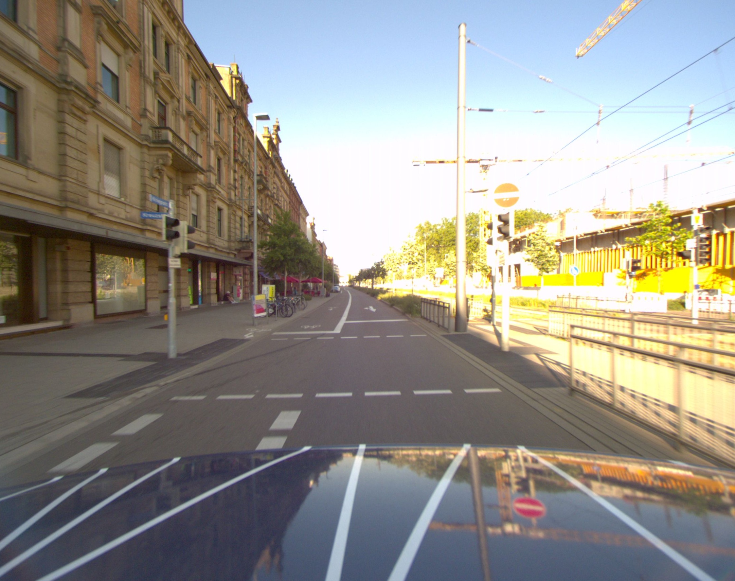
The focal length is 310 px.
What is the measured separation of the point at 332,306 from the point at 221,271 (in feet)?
30.6

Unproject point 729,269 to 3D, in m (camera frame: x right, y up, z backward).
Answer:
(25.32, 1.48, -22.14)

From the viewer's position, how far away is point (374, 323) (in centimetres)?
1232

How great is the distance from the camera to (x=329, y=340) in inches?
383

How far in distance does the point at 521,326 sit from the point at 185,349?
35.8ft

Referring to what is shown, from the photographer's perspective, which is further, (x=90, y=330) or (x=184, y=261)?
(x=184, y=261)

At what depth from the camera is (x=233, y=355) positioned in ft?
26.0

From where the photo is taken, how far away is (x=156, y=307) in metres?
15.2

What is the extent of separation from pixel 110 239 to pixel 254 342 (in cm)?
598

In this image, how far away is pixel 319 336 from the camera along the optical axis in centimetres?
1047

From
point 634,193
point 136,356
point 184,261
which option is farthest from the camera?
point 634,193

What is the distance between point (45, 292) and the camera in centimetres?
1020

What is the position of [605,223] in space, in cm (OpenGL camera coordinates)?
(2736, 771, -3608)

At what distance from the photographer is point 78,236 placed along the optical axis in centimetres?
920

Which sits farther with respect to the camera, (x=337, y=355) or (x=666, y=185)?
(x=666, y=185)

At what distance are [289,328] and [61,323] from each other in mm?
7601

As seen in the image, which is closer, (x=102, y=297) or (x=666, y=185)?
(x=102, y=297)

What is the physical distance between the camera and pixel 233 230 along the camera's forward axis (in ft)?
84.7

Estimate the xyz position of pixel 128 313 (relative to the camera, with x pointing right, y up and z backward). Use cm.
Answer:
(-1045, -102, -1331)

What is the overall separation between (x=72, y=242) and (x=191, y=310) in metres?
8.89

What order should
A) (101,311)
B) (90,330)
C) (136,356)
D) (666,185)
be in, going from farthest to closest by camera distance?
(666,185)
(101,311)
(90,330)
(136,356)

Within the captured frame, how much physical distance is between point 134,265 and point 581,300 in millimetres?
25997

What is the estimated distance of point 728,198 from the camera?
898 inches
